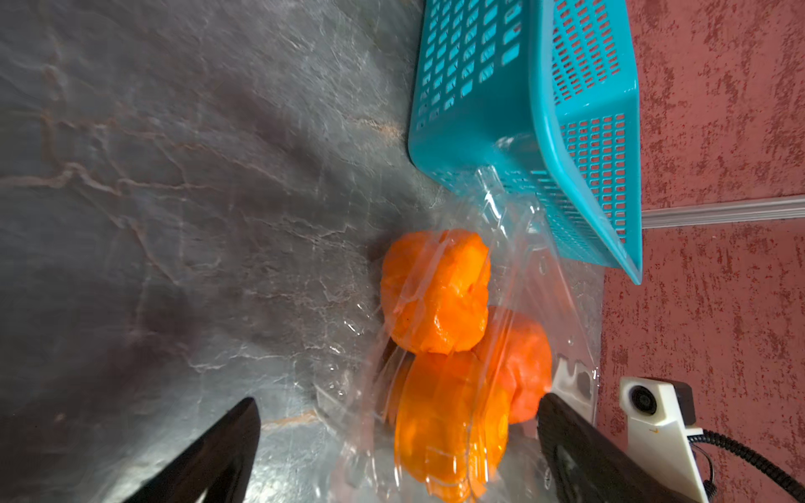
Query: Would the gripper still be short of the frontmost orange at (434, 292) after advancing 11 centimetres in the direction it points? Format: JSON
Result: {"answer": false}
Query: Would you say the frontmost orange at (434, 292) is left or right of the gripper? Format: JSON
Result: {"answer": "right"}
